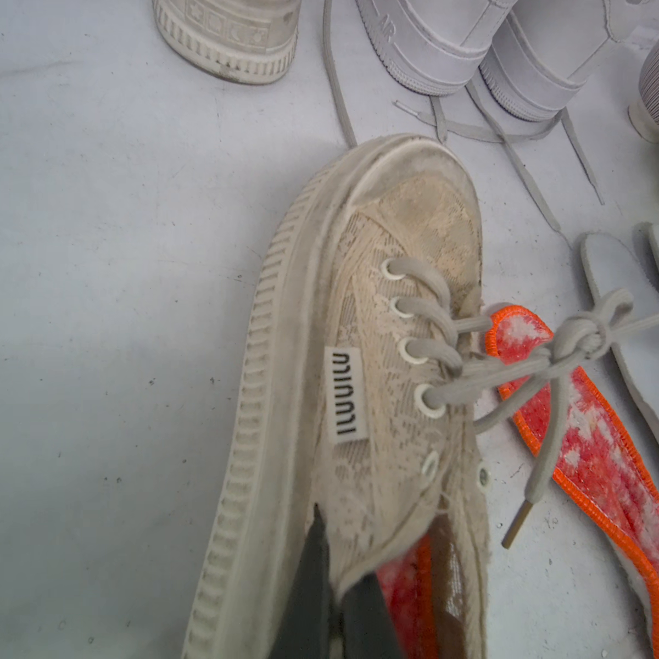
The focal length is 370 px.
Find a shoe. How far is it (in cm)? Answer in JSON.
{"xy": [236, 37], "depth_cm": 19.4}
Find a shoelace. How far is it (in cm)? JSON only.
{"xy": [587, 335], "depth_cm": 10.6}
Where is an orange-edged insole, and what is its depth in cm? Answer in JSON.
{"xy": [602, 474], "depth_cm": 21.2}
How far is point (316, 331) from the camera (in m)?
0.108
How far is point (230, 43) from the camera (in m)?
0.196
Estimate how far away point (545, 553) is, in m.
0.201
